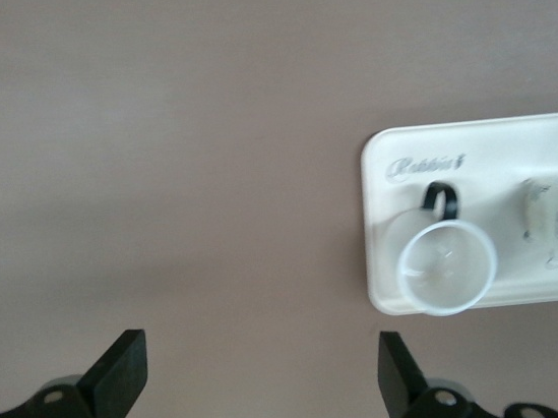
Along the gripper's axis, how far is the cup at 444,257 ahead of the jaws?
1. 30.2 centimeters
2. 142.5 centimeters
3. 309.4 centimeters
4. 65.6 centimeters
1
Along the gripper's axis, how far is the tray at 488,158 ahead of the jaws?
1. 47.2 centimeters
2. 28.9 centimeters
2
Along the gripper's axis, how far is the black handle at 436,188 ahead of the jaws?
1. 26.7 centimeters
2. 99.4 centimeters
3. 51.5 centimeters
1
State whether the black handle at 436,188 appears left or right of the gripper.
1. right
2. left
1
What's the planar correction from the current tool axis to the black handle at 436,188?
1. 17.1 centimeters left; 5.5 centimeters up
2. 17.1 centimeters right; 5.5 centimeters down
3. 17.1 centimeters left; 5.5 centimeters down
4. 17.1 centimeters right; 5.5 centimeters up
4
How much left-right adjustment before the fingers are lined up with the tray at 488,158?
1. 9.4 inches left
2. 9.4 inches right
2
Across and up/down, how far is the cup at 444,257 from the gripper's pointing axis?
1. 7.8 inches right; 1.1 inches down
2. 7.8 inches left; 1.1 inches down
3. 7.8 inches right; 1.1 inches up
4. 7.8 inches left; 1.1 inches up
1
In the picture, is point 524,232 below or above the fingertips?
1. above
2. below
1
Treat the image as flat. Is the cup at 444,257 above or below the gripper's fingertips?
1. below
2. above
2
